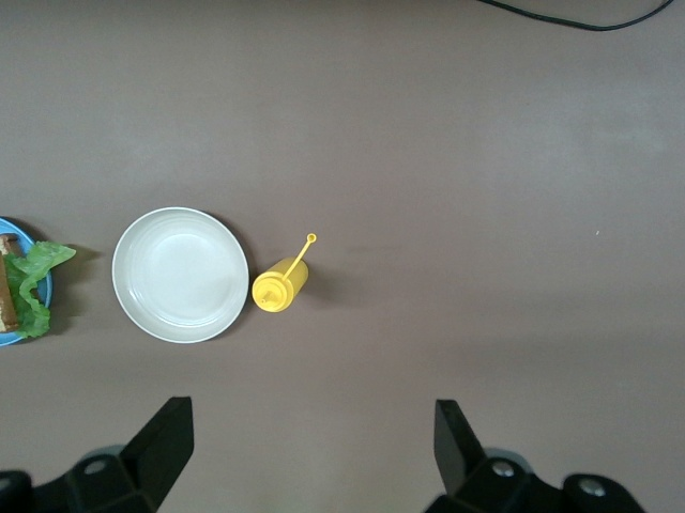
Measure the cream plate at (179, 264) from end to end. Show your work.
Actual size ≈ 19.7 cm
Edges: (180, 207), (180, 342)
Size in the image = 342 − 207 = 135 px
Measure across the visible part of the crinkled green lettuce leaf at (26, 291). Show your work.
Actual size ≈ 12.1 cm
Edges: (17, 319), (44, 242)
Size in the image = √((44 − 17)² + (319 − 242)²) = 82 px
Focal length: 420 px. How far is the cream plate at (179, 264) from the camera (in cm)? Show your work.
Distance = focal length × actual size ÷ size in the image = 420 × 19.7 ÷ 135 = 61.3 cm
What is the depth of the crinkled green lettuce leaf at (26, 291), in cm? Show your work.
Distance = focal length × actual size ÷ size in the image = 420 × 12.1 ÷ 82 = 62.0 cm
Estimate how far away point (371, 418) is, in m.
0.631
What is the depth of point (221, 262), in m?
0.600
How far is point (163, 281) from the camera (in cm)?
60.8
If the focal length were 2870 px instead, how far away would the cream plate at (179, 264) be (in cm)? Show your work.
Distance = focal length × actual size ÷ size in the image = 2870 × 19.7 ÷ 135 = 418.8 cm
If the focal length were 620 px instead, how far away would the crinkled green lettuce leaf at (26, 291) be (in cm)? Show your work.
Distance = focal length × actual size ÷ size in the image = 620 × 12.1 ÷ 82 = 91.5 cm
